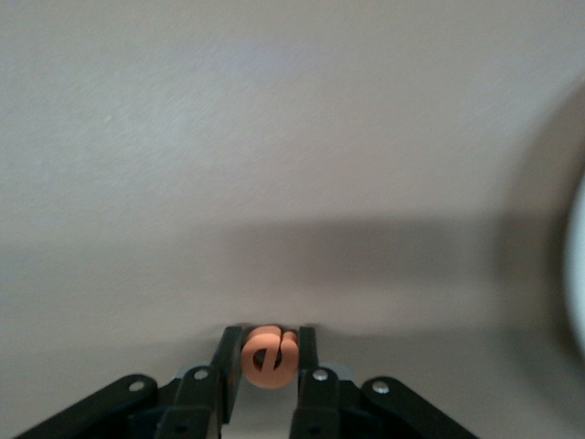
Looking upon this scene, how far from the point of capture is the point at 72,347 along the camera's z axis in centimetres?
16.3

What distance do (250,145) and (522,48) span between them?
0.410ft

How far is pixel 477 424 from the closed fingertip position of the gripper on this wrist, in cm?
10.4

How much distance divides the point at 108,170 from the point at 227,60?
7.1 cm

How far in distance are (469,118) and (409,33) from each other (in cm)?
4.5

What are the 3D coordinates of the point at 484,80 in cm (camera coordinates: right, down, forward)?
(8.3, -6.1, 15.3)

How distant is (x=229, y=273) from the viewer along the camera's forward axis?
0.524 feet

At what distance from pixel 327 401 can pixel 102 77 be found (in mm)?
157

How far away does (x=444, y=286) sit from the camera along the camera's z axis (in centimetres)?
16.0

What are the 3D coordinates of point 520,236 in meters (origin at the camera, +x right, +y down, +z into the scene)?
(0.101, 0.007, 0.157)

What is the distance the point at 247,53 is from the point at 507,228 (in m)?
0.139

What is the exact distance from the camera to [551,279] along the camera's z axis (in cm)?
15.9

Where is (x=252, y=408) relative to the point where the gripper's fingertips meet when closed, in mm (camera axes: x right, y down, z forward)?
(-9, 28, 1)

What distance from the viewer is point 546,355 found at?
16.2 centimetres

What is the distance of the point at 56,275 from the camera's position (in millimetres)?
160

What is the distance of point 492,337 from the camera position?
0.531 feet

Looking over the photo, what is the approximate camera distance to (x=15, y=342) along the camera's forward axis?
0.162 meters

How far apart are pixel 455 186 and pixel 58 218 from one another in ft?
0.584

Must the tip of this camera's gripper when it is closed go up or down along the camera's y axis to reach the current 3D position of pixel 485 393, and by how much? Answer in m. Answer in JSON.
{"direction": "down", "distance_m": 0.021}

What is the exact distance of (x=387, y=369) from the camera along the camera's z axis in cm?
16.4

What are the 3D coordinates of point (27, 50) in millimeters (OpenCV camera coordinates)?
(-116, -74, 152)

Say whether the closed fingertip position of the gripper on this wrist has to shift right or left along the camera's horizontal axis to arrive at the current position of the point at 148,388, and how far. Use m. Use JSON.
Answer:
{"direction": "left", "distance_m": 0.035}
